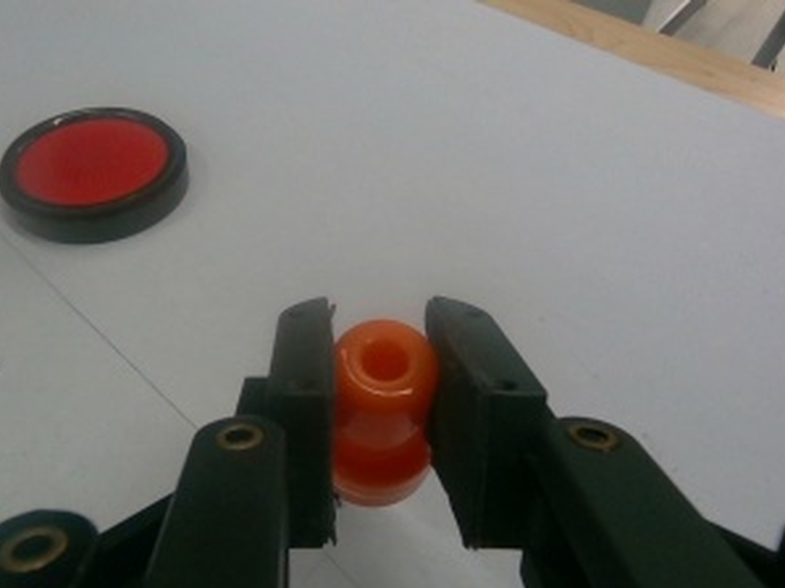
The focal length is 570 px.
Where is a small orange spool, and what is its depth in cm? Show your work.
Pixel: (387, 366)
Edges: (382, 505), (388, 322)
Span in pixels = √((388 - 382)² + (505 - 322)²) = 183 px
Actual span ≈ 3.2 cm
Depth = focal length · actual span / span in pixels = 570 · 3.2 / 183 = 10.0 cm
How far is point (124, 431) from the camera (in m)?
0.159
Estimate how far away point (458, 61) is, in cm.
30.0
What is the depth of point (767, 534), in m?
0.148
